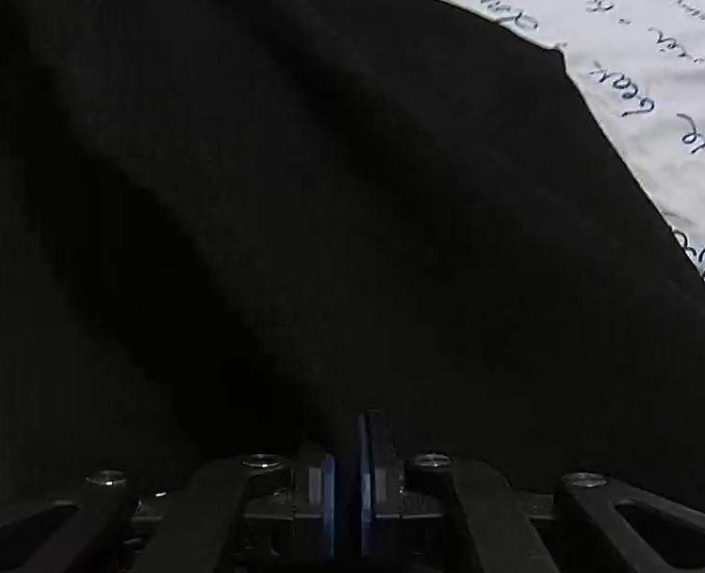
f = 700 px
In the actual world, point (435, 298) is how far from point (312, 308)?
Approx. 1.1 inches
I want the one farther from the camera, point (435, 298) or point (414, 515).
Point (435, 298)
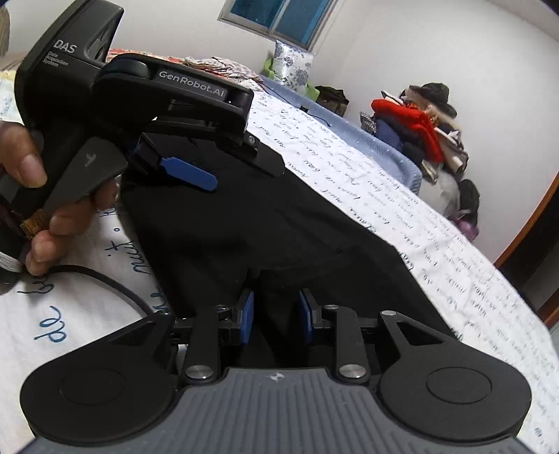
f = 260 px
In the actual world, point (141, 89) is how far from point (463, 75)?
Approx. 110.8 inches
I want the one farther from the camera, point (295, 89) or point (141, 89).
Point (295, 89)
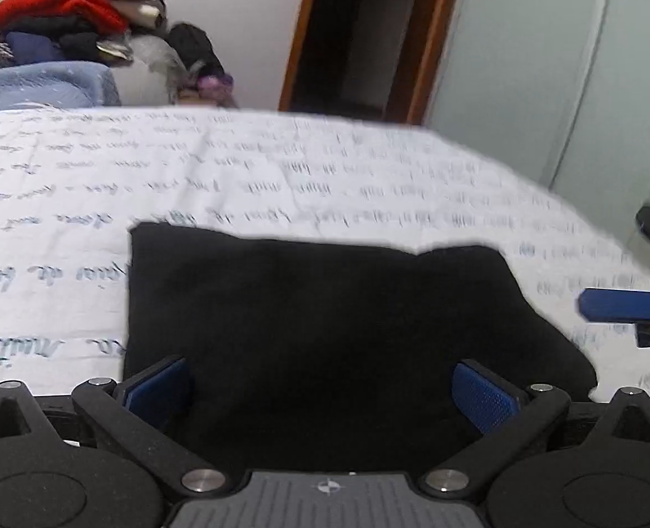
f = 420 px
In the actual world, point (534, 177) is how far from point (82, 369)?
Approx. 42.3 inches
I want the one farther from the camera, point (534, 177) or point (252, 395).
Point (534, 177)
